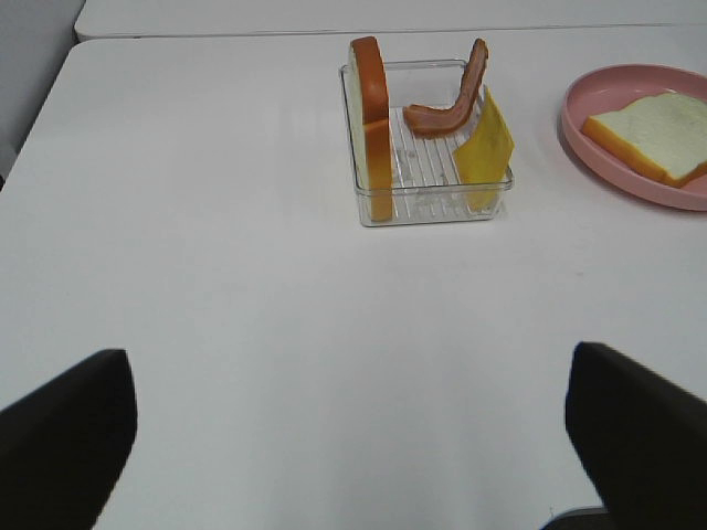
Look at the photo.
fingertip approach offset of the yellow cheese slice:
391 mm
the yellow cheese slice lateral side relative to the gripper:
right
